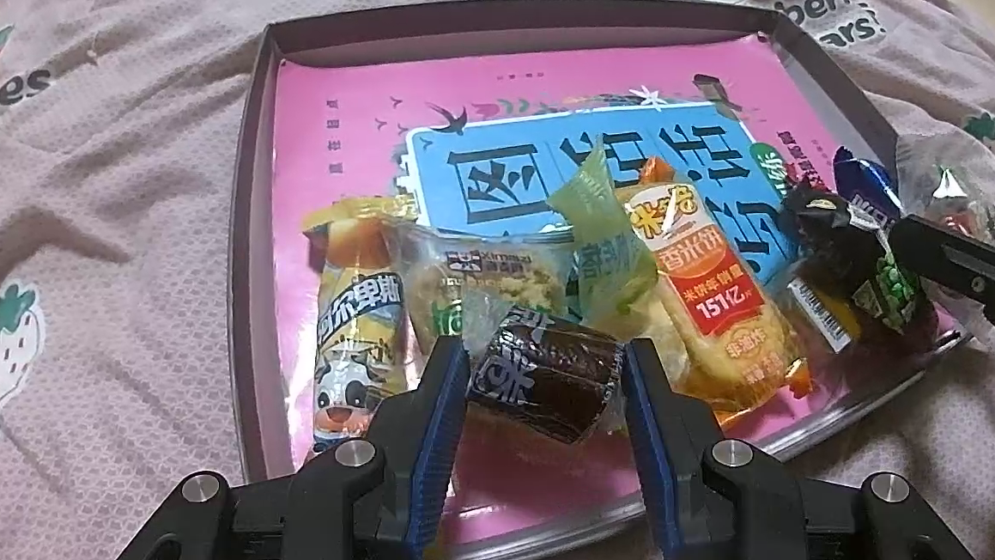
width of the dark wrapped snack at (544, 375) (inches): 1.1
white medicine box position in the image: No white medicine box in this image.
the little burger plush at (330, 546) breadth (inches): No little burger plush in view.
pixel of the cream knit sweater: Cream knit sweater not visible.
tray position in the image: (252, 229)
